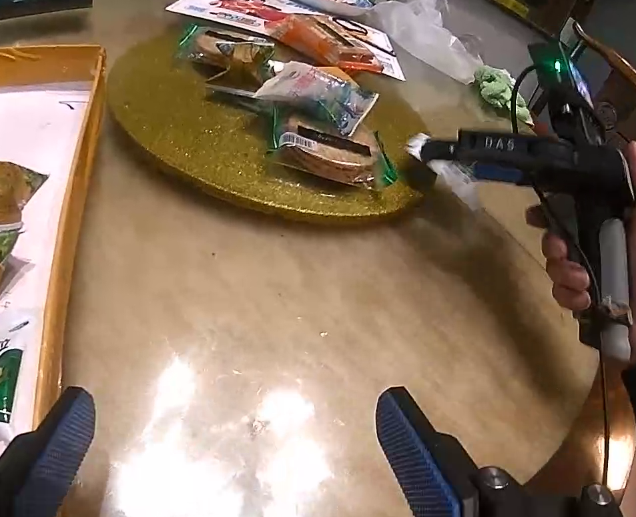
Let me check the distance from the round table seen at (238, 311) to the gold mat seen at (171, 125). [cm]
Around 16.1 cm.
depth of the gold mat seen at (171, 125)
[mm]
Around 293 mm.
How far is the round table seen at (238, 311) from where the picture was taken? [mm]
Around 238 mm.
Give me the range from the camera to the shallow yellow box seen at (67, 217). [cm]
Around 15.3 cm.
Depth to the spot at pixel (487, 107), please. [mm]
Around 622 mm.
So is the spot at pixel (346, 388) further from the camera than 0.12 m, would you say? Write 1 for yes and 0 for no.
1
